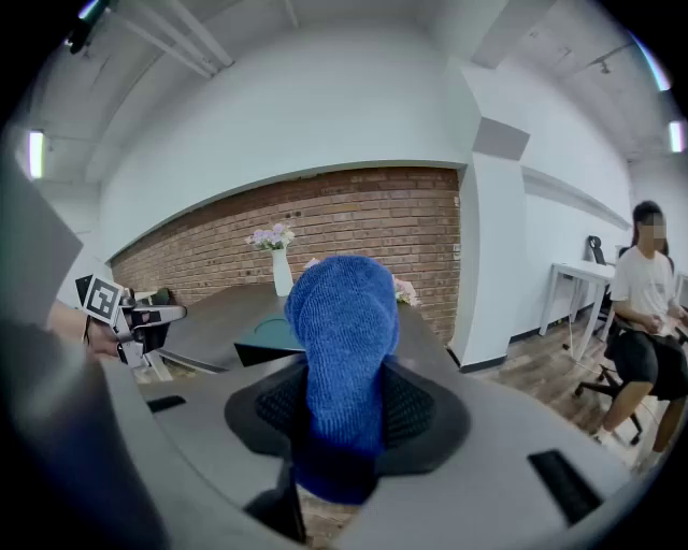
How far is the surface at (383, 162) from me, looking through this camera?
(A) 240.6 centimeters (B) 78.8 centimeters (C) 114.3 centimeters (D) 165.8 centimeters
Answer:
(B)
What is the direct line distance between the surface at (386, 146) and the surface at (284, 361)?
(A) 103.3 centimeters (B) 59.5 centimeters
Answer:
(A)
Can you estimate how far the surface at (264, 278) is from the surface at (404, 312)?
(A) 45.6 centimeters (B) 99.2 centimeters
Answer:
(B)
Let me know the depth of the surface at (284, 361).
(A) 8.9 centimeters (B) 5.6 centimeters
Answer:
(A)
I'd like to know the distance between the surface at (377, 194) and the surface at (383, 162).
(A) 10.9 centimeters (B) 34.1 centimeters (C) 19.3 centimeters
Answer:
(C)
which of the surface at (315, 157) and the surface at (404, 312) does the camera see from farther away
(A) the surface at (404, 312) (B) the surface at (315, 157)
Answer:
(B)
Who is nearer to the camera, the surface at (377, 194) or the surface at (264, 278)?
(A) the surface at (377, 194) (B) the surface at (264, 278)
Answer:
(A)
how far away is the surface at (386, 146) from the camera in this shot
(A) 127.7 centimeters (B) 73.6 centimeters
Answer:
(B)
